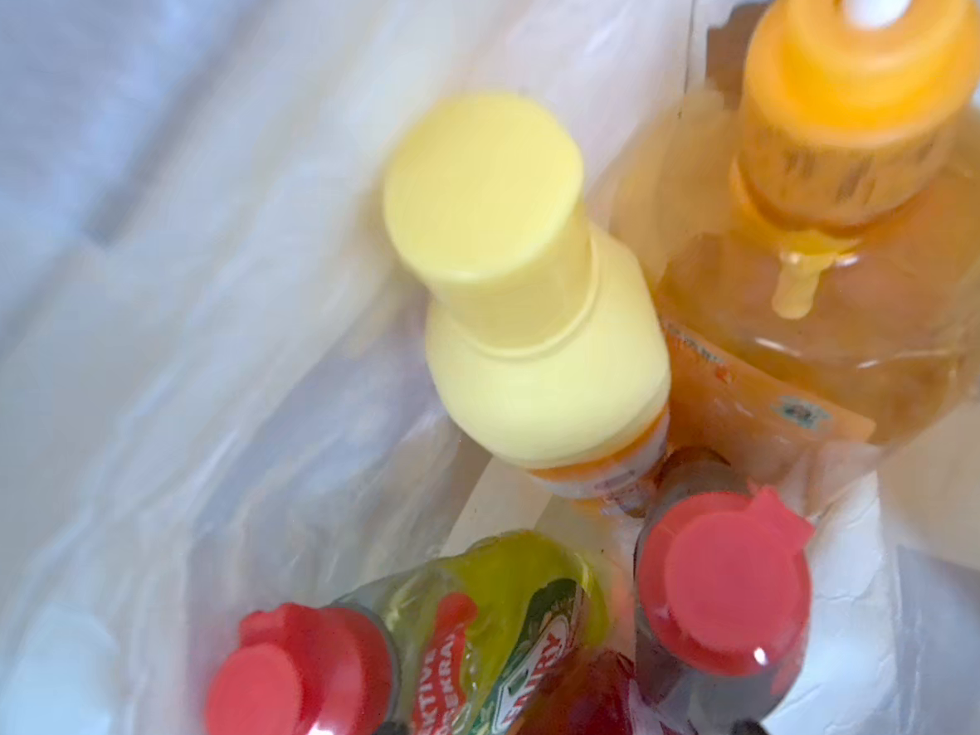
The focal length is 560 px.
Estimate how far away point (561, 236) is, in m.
0.08
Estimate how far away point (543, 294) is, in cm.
8.5
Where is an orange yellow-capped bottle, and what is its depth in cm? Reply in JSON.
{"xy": [543, 335], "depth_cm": 9.6}
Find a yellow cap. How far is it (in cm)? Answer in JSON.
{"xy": [487, 225], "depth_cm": 7.6}
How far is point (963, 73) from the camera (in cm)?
8.0
